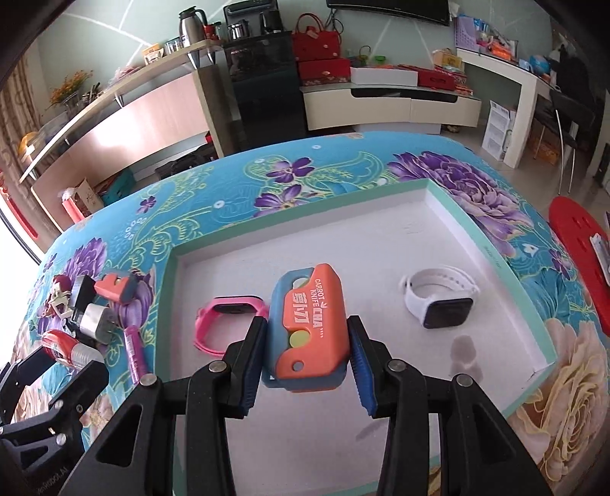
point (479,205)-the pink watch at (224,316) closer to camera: The pink watch at (224,316).
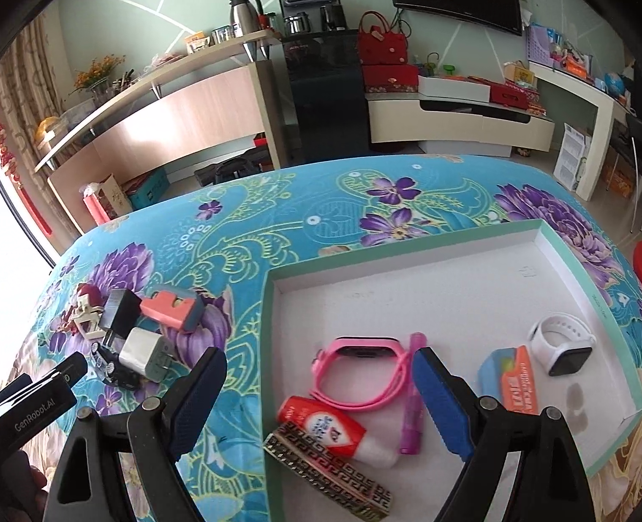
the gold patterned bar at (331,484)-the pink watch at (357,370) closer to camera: The gold patterned bar.
